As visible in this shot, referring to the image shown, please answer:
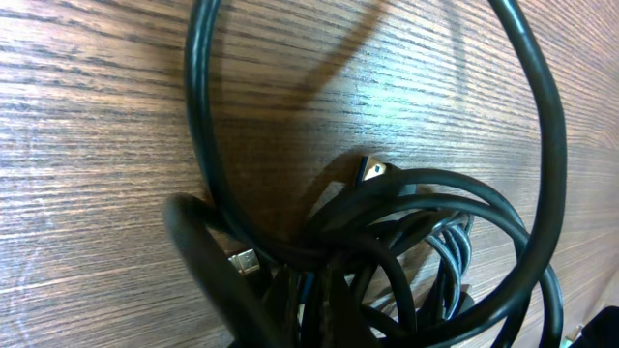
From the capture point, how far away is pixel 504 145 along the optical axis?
180 mm

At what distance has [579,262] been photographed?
42.2cm

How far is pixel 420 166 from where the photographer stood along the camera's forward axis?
144 mm

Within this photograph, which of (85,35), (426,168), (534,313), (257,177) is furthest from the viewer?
(534,313)

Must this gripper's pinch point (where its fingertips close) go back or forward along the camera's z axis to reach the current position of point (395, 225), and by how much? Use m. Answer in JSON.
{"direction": "forward", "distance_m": 0.036}

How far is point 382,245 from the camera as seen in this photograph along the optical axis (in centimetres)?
11.6

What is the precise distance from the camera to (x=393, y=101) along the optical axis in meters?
0.12

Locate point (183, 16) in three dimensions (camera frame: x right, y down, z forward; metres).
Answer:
(-0.030, -0.037, 0.073)

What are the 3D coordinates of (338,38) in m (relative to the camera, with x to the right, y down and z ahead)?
(0.009, -0.042, 0.096)

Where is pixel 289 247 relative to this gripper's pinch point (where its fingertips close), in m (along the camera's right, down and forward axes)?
(-0.006, -0.009, 0.011)

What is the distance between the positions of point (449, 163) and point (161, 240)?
0.13 m

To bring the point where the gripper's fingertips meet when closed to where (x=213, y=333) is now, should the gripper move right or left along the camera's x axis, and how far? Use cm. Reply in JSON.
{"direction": "left", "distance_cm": 3.5}

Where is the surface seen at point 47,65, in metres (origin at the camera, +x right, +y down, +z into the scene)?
(-0.054, -0.022, 0.063)

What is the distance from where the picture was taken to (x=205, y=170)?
86 millimetres

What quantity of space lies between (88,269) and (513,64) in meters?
0.19

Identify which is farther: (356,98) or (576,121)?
(576,121)

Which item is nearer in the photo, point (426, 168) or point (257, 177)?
point (257, 177)

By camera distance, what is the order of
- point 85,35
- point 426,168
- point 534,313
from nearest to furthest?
point 85,35
point 426,168
point 534,313

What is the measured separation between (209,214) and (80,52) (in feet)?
0.16

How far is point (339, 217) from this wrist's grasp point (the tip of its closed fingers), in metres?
0.03

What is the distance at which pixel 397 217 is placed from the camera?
0.14 m

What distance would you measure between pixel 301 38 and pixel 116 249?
78 mm

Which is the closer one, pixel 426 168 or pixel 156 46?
pixel 156 46

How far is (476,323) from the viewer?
9.0 cm

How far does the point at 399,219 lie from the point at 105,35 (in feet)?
0.38

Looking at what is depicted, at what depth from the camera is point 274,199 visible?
107mm

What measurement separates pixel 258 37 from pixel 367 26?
0.123ft
